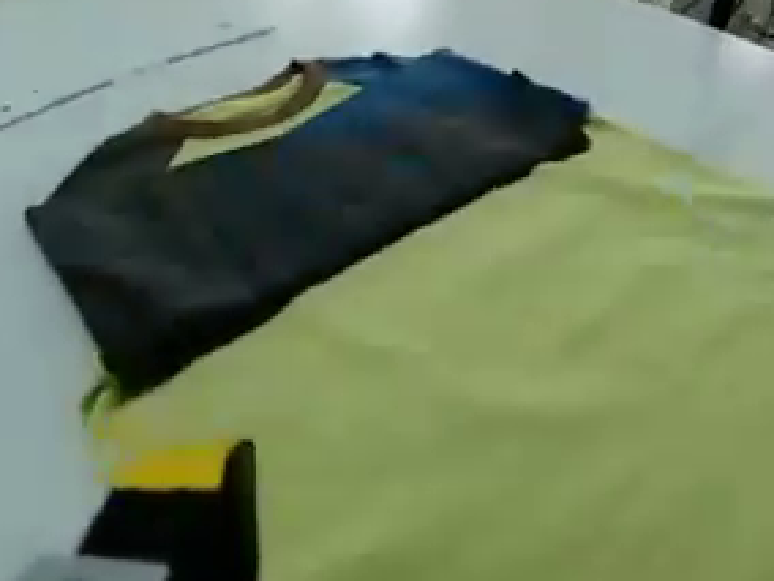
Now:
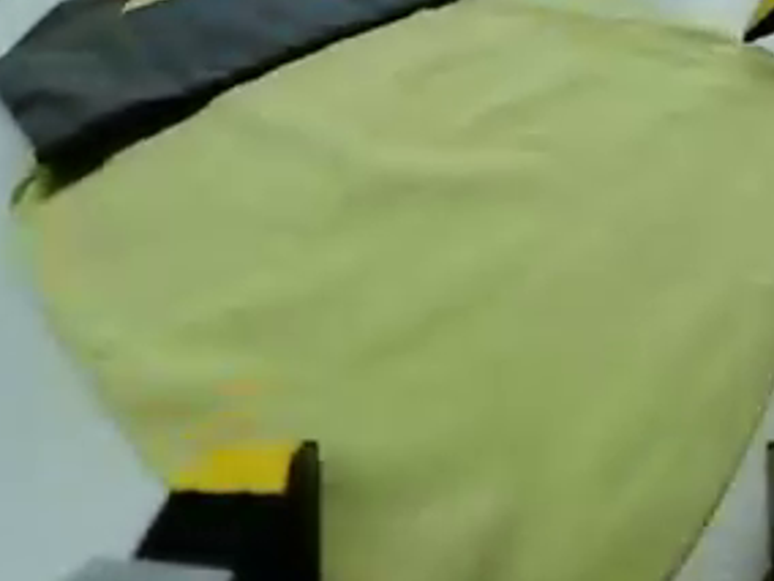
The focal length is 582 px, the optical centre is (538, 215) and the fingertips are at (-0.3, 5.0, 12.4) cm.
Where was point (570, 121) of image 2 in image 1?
[654, 333]
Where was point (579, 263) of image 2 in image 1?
[669, 501]
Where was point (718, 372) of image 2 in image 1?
out of view
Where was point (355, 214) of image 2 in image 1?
[444, 451]
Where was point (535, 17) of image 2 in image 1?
[606, 194]
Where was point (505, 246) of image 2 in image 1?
[600, 488]
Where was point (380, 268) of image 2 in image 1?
[482, 517]
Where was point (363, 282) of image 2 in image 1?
[468, 533]
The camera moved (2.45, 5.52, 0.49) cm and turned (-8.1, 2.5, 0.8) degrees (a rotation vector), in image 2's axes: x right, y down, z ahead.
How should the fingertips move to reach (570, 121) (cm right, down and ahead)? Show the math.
Match in image 1: (654, 333)
Lens distortion: small
With the camera's turn undone = (654, 333) rotated by (8.1, -2.5, -0.8) degrees = (627, 247)
Disparity in y = 247 − 121 = 126 px
Pixels from centre = 247 − 215 = 32 px
Depth = (focal length × move down − pixels from centre × move ahead) / disparity = (582 × 5.52 − 32 × 0.49) / 126 = (3212.64 − 15.68) / 126 = 3196.96 / 126 = 25.4 cm
Right of the camera = (x − centre x) × depth / focal length = (570 − 538) × 25.4 / 582 = 1.4 cm
Down from the camera = (y − centre y) × depth / focal length = (121 − 215) × 25.4 / 582 = -4.1 cm
From the fingertips = (right, down, depth) − fingertips = (1.4, -4.1, 25.4) − (-0.3, 5.0, 12.4) = (1.7, -9.1, 13.0) cm
Between the fingers? no
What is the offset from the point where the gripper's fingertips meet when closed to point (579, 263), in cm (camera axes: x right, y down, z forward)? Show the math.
Match in image 1: (669, 501)
Lens distortion: too large to triangulate
Depth ≈ 18.8 cm
Right of the camera = (x − centre x) × depth / focal length = (579 − 538) × 18.8 / 582 = 1.3 cm
Down from the camera = (y − centre y) × depth / focal length = (263 − 215) × 18.8 / 582 = 1.6 cm
From the fingertips = (right, down, depth) − fingertips = (1.3, 1.6, 18.8) − (-0.3, 5.0, 12.4) = (1.6, -3.4, 6.4) cm
Between the fingers? no
